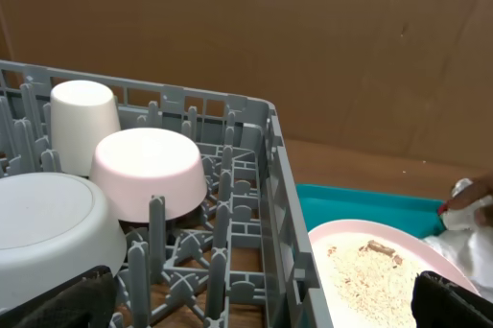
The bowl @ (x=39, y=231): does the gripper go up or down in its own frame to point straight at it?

Down

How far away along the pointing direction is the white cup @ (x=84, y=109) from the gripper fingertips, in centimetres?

Approx. 24 cm

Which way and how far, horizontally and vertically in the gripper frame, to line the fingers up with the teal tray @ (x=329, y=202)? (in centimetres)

9 cm right; 16 cm down

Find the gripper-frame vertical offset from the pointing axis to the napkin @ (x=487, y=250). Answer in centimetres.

15 cm down

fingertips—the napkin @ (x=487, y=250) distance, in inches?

Approx. 13 in

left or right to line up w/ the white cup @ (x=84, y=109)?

Left

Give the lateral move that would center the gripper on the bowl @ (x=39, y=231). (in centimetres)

14 cm left

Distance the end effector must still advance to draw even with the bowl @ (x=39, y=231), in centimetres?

Approx. 9 cm

